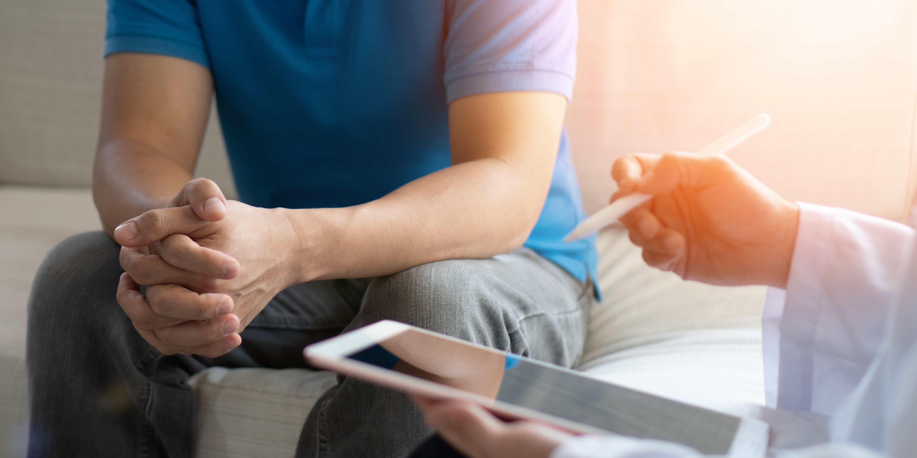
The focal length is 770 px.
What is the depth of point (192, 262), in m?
0.477
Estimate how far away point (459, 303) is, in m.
0.513
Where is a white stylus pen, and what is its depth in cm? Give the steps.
Location: (639, 197)
Opposite edges: (564, 241), (769, 116)
Span in pixels = sqrt((769 - 564)^2 + (241 - 116)^2) = 240 px
True span: about 16.0 cm
Depth = focal length * true span / span in pixels = 770 * 16.0 / 240 = 51.3 cm
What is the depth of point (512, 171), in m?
0.581
